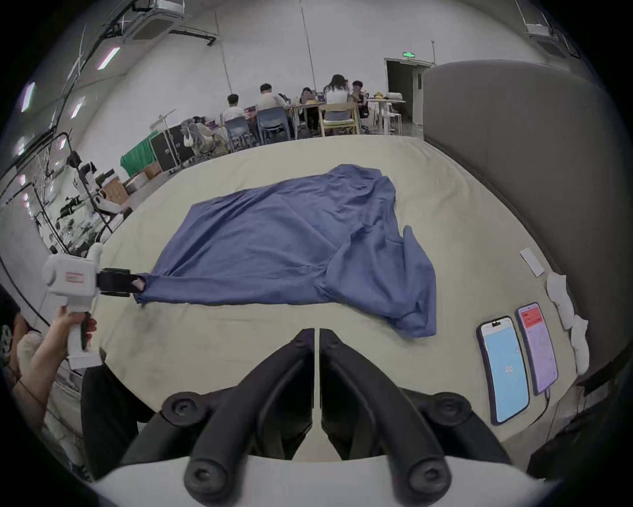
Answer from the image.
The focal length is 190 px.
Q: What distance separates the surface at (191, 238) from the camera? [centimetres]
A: I'd say 45.0 cm.
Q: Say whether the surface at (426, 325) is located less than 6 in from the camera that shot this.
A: No
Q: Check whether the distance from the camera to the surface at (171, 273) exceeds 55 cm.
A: No
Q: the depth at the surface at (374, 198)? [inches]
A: About 17.4 in.
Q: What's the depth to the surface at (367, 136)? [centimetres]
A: That's 105.4 cm.
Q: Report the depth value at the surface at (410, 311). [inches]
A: 8.6 in from the camera.
